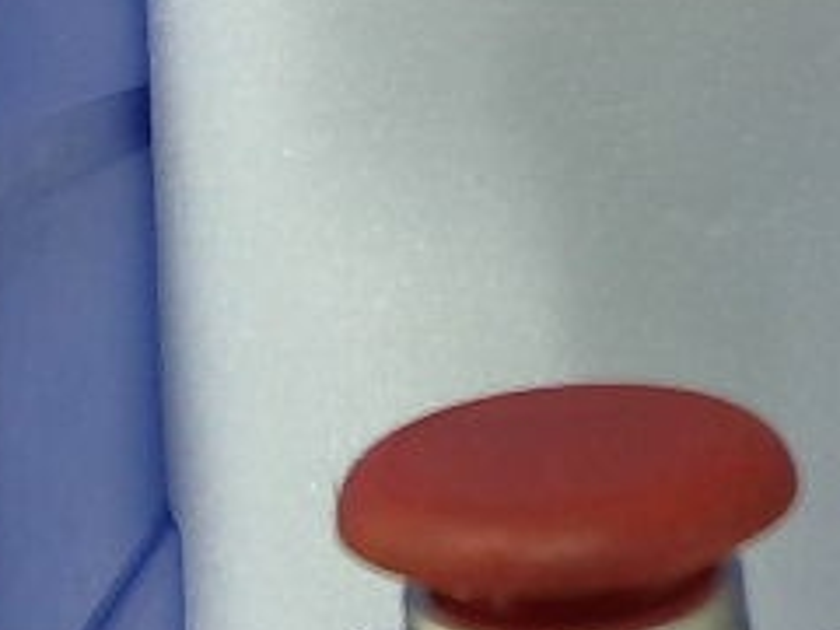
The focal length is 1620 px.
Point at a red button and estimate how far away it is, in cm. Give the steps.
Pixel: (558, 505)
Edge pixels: (342, 525), (795, 489)
Apparent size = sqrt((795 - 342)^2 + (525 - 489)^2) = 454 px
Real size ≈ 3.9 cm
Distance from the camera = focal length * real size / apparent size = 1620 * 3.9 / 454 = 13.9 cm
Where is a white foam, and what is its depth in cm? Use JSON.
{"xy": [565, 85], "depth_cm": 30.0}
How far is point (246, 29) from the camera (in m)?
0.30
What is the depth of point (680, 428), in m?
0.14
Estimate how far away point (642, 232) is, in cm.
30.3
